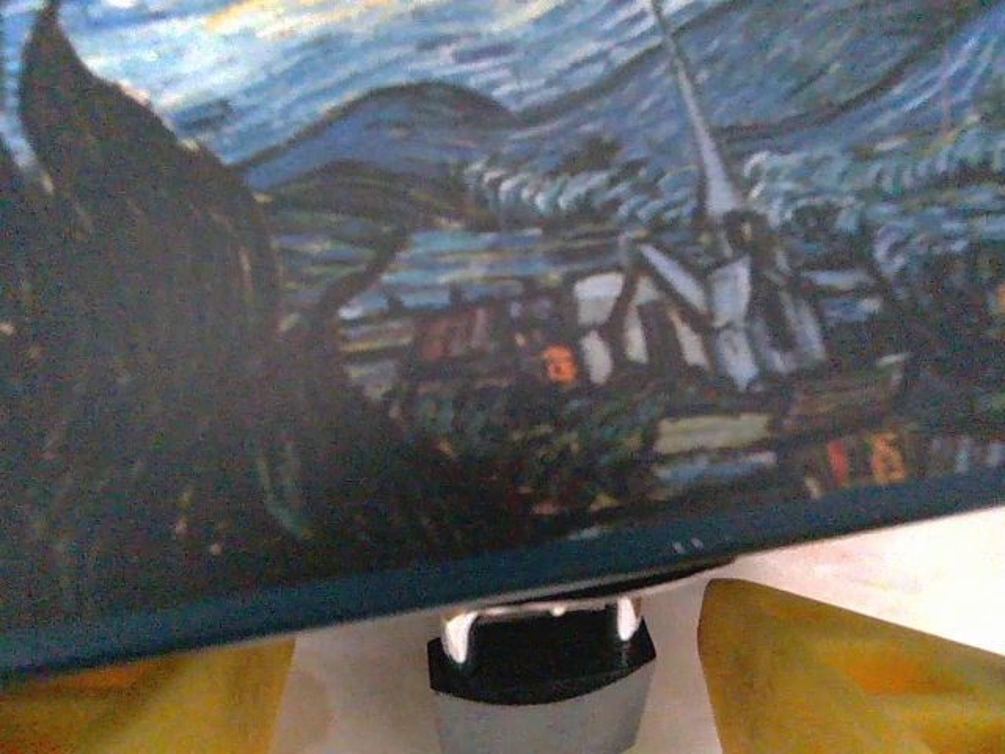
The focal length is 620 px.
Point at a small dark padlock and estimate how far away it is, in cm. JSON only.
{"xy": [550, 682], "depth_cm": 7.5}
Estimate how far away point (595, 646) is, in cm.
7.7
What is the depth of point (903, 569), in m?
0.117
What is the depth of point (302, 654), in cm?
10.8
